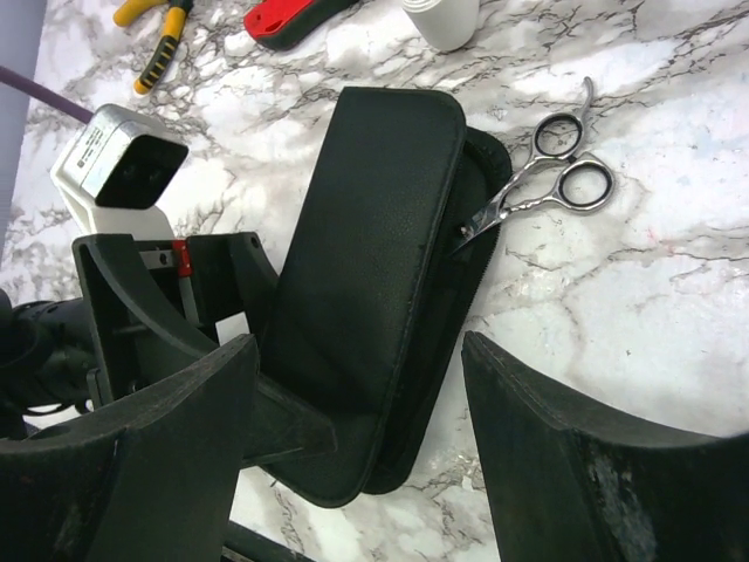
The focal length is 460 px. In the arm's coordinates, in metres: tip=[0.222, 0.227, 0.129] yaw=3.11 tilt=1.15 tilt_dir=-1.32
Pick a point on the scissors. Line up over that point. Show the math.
Scissors: at (495, 211)
Going straight down, the gripper lands at: (479, 354)
Offset right in the picture: about 0.016 m
Offset up in the picture: about 0.075 m
Picture right, in the arm's axes = (cos(yaw), sin(yaw)) = (cos(3.11), sin(3.11)) = (-1.000, 0.032)
Picture up, in the arm's axes = (-sin(yaw), cos(yaw)) = (-0.032, -1.000)
Move = offset right * picture right + offset up * picture up = 0.016 * (-1.000, 0.032) + 0.075 * (-0.032, -1.000) = (-0.018, -0.074) m
New position = tip + move = (0.222, 0.227) + (-0.018, -0.074) = (0.204, 0.153) m
Distance to move = sqrt((-0.018)^2 + (-0.074)^2) = 0.076 m
Lined up before the move (within 0.02 m)? 0.076 >= 0.02, so no
